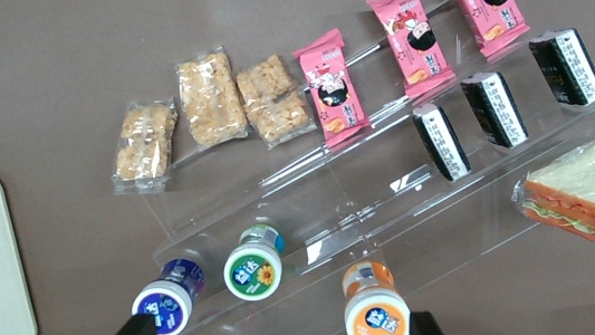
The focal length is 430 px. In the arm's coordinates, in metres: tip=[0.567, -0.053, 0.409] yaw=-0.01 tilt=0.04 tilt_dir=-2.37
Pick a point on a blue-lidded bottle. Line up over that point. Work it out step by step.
Blue-lidded bottle: at (168, 300)
Where the gripper would land: (316, 161)
Error right in the picture ~ -0.144 m
Error up in the picture ~ -0.112 m
Picture right, in the arm's axes = (cos(yaw), sin(yaw)) = (cos(-0.01), sin(-0.01)) = (1.000, -0.010)
Picture up, in the arm's axes = (-sin(yaw), cos(yaw)) = (0.010, 1.000)
Move = error right * picture right + error up * picture up = -0.144 * (1.000, -0.010) + (-0.112) * (0.010, 1.000) = (-0.145, -0.111) m
Goal = tip + move = (0.567, -0.053) + (-0.145, -0.111) = (0.422, -0.164) m
Length of the move = sqrt((-0.145)**2 + (-0.111)**2) = 0.183 m
Lined up before the move (within 0.02 m)? 0.183 >= 0.02, so no
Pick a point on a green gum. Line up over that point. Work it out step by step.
Green gum: at (252, 271)
Where the gripper would land: (316, 161)
Error right in the picture ~ -0.059 m
Error up in the picture ~ -0.085 m
Picture right, in the arm's axes = (cos(yaw), sin(yaw)) = (cos(-0.01), sin(-0.01)) = (1.000, -0.010)
Picture up, in the arm's axes = (-sin(yaw), cos(yaw)) = (0.010, 1.000)
Move = error right * picture right + error up * picture up = -0.059 * (1.000, -0.010) + (-0.085) * (0.010, 1.000) = (-0.060, -0.084) m
Goal = tip + move = (0.567, -0.053) + (-0.060, -0.084) = (0.507, -0.137) m
Length of the move = sqrt((-0.060)**2 + (-0.084)**2) = 0.103 m
Lined up before the move (within 0.02 m)? 0.103 >= 0.02, so no
